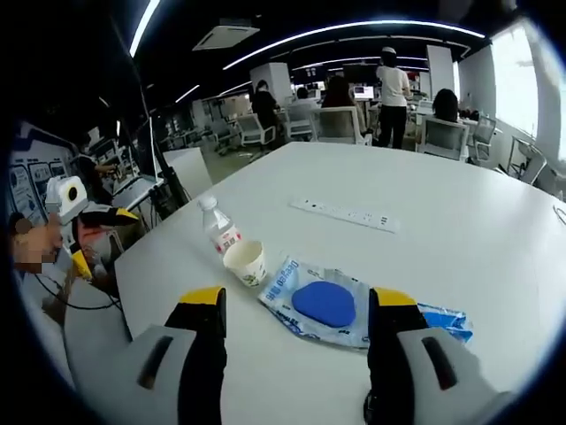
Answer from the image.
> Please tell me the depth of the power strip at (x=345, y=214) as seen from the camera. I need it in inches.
18.6 in.
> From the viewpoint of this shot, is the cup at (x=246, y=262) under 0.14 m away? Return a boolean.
False
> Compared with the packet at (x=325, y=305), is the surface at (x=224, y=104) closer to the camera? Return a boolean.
False
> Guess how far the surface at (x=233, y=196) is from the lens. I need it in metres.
0.672 m.
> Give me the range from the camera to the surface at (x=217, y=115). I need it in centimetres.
473.9 cm.
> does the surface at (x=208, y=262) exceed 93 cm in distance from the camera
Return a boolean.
False
